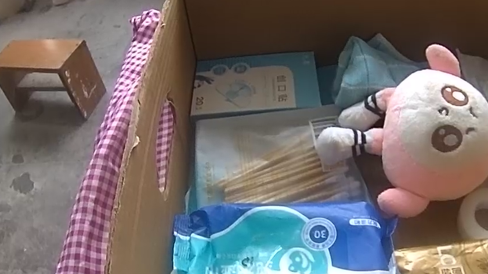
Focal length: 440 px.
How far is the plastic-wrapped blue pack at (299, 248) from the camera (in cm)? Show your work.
True size ≈ 13.4 cm
Edge pixels: (173, 252), (392, 246)
Apparent size = √((392 − 173)² + (252 − 246)²) = 219 px
Depth = focal length × true size ÷ apparent size = 440 × 13.4 ÷ 219 = 26.9 cm
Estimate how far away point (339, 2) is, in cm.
34.1
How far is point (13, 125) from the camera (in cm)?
102.6
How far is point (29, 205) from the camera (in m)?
0.880
